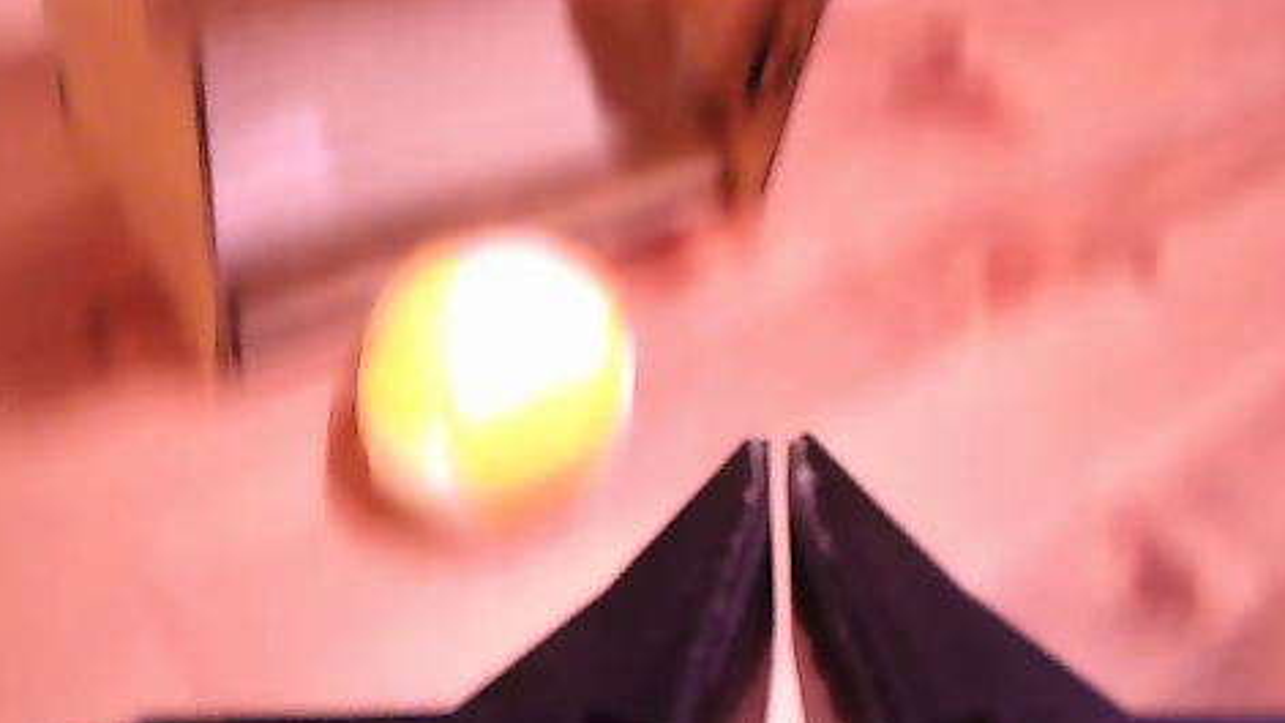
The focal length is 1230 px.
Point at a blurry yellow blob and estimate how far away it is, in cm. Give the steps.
Position in the image: (495, 383)
Endpoints: (358, 377), (631, 377)
Apparent size = 631 - 358 = 273 px
Real size ~ 5.7 cm
Depth = focal length * real size / apparent size = 1230 * 5.7 / 273 = 25.7 cm
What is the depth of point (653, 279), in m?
0.33
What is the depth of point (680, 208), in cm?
34.1
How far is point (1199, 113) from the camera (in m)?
0.43
